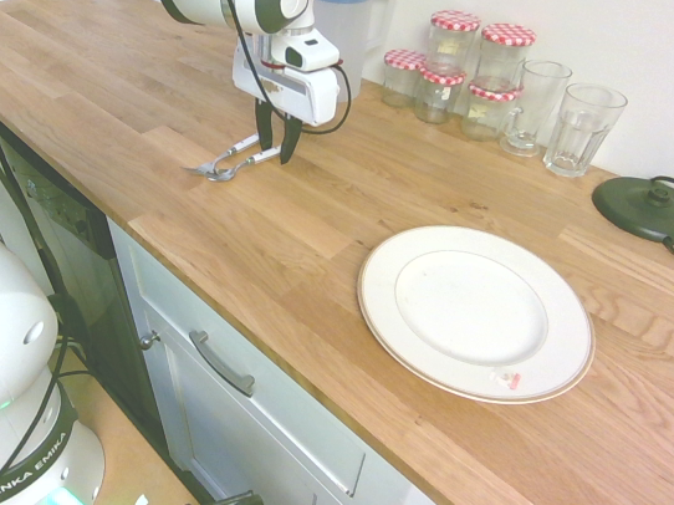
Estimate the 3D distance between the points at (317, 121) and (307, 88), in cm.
4.7
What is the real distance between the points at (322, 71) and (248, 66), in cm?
14.6
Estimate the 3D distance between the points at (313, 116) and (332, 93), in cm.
4.0
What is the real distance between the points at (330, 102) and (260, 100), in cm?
13.8
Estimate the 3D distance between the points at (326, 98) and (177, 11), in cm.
22.5
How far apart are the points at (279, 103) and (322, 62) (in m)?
0.105
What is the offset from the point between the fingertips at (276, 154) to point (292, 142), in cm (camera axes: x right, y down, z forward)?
2.5, -1.4, -4.8
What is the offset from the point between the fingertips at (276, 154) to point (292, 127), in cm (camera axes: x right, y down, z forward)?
2.4, -3.4, -7.3
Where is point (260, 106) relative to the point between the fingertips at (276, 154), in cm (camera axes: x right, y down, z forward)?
-2.6, -7.4, -3.2
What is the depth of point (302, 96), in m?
0.688
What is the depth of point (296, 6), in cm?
58.9
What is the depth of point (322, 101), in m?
0.672
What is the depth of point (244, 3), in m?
0.555
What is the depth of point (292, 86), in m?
0.700
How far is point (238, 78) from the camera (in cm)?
78.8
